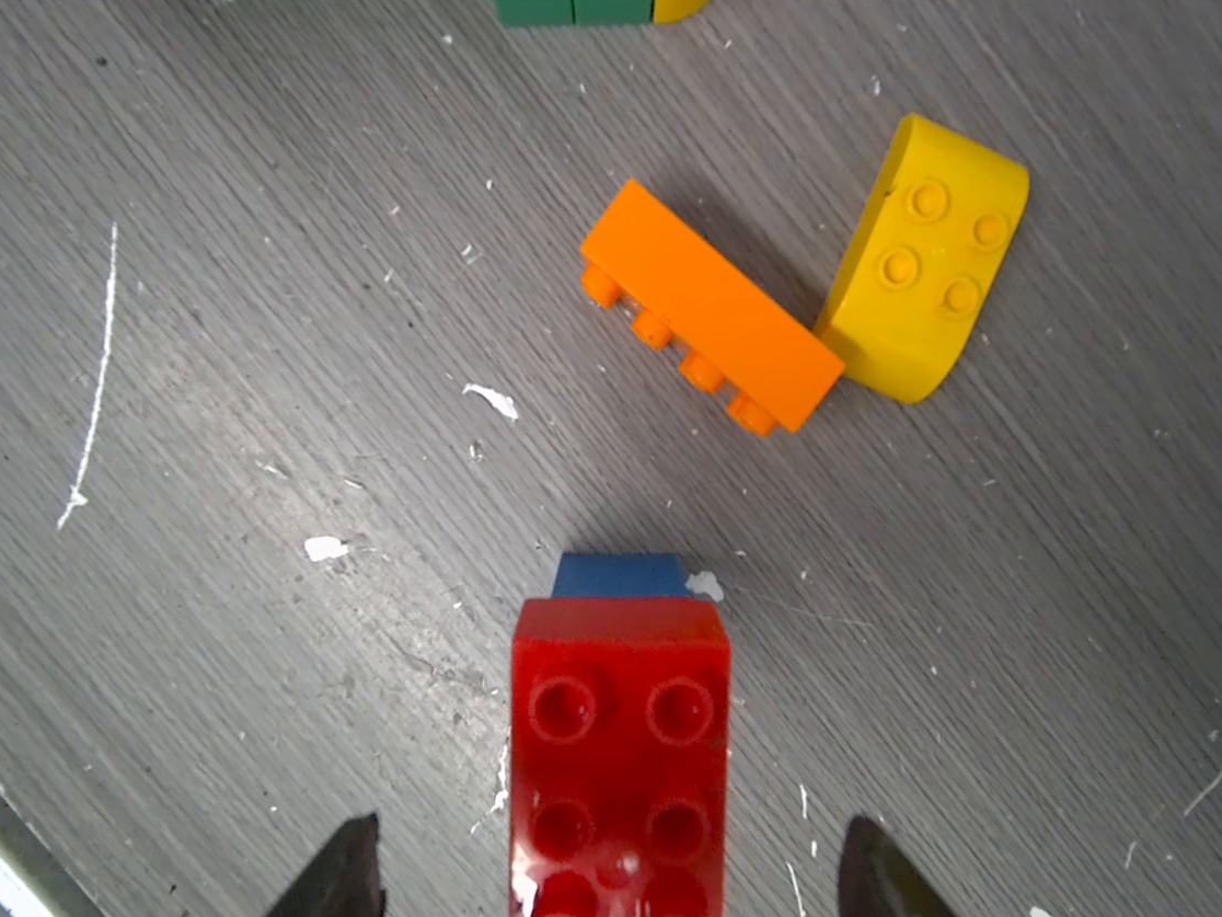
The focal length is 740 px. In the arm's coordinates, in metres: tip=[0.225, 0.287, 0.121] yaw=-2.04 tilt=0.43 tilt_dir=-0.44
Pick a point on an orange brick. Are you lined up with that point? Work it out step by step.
Orange brick: pixel (705, 304)
Spot straight below the gripper: (627, 853)
Gap right in the image ≈ 0.016 m
Gap up in the image ≈ 0.075 m
Image right, in the arm's axes = (cos(yaw), sin(yaw)) = (cos(-2.04), sin(-2.04)) = (-0.452, -0.892)
Image up, in the arm's axes = (-sin(yaw), cos(yaw)) = (0.892, -0.452)
Move = gap right × image right + gap up × image up = 0.016 × (-0.452, -0.892) + 0.075 × (0.892, -0.452) = (0.060, -0.048) m
New position = tip + move = (0.225, 0.287) + (0.060, -0.048) = (0.285, 0.239) m
Distance to move = √(0.060² + (-0.048)²) = 0.077 m
Lined up (within 0.02 m)? 0.077 ≥ 0.02, so no
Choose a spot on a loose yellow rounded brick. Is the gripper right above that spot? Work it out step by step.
Loose yellow rounded brick: pixel (922, 261)
Spot straight below the gripper: (627, 853)
Gap right in the image ≈ 0.068 m
Gap up in the image ≈ 0.087 m
Image right, in the arm's axes = (cos(yaw), sin(yaw)) = (cos(-2.04), sin(-2.04)) = (-0.452, -0.892)
Image up, in the arm's axes = (-sin(yaw), cos(yaw)) = (0.892, -0.452)
Move = gap right × image right + gap up × image up = 0.068 × (-0.452, -0.892) + 0.087 × (0.892, -0.452) = (0.047, -0.100) m
New position = tip + move = (0.225, 0.287) + (0.047, -0.100) = (0.272, 0.187) m
Distance to move = √(0.047² + (-0.100)²) = 0.110 m
Lined up (within 0.02 m)? 0.110 ≥ 0.02, so no
